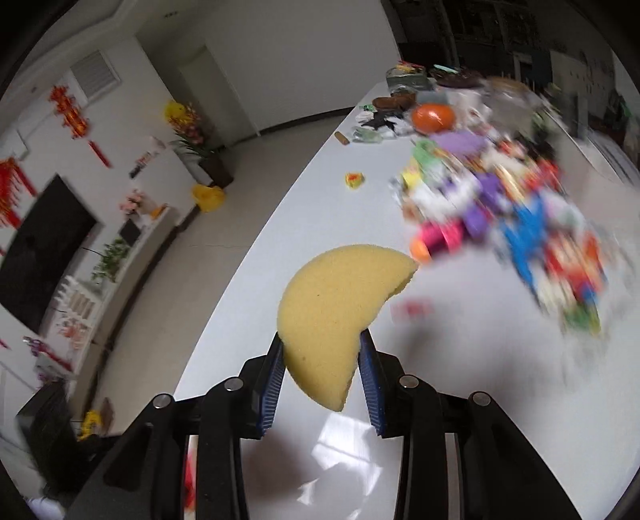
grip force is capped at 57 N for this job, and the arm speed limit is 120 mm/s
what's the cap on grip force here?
the grip force is capped at 57 N.
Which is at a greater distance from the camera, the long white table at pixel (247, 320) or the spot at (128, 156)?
It would be the spot at (128, 156).
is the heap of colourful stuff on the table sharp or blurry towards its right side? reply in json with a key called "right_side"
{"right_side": "blurry"}
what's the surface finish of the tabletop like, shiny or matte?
shiny, with reflections
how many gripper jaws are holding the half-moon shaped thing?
two jaws
